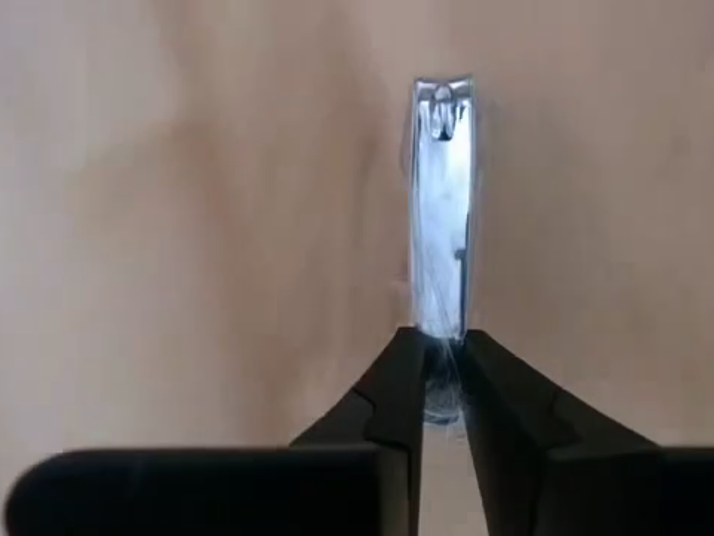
What's the camera depth reading for the silver nail clipper seen at <441, 225>? Use a full sentence.
Answer:
The distance between the lens and the silver nail clipper seen at <441, 225> is 10.8 cm.
What's the camera depth reading for pixel <546, 179>? Use a full sentence.
Answer:
The distance between the lens and pixel <546, 179> is 11.6 cm.
What's the camera depth reading for pixel <497, 206>? Use a full sentence.
Answer:
The distance between the lens and pixel <497, 206> is 11.9 cm.
What's the camera depth reading for pixel <497, 64>? Use a full sentence.
Answer:
The distance between the lens and pixel <497, 64> is 11.8 cm.
What's the camera depth reading for pixel <577, 428>? Use a full sentence.
Answer:
The distance between the lens and pixel <577, 428> is 6.0 cm.
